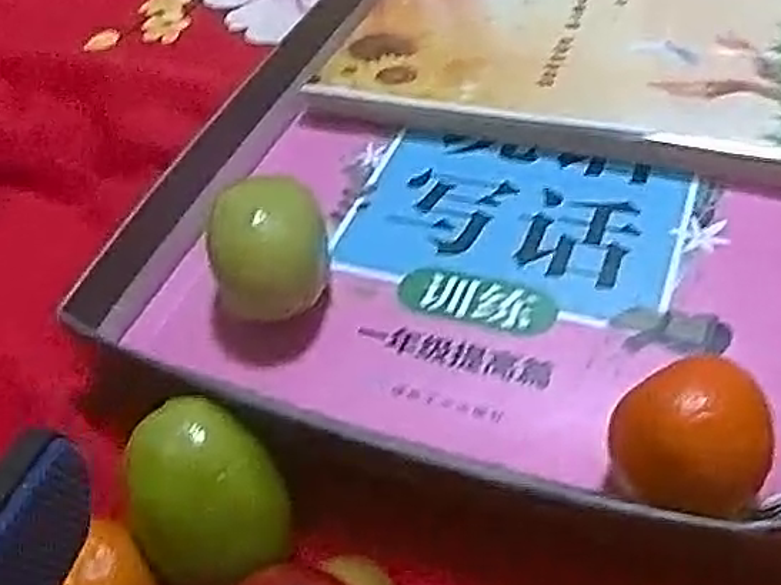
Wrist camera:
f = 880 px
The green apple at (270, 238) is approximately 3.7 cm in width.
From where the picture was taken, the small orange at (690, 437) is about 18.8 cm away.
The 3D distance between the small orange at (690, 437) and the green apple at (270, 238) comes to 13.3 cm.
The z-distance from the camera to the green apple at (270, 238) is 25.5 cm.
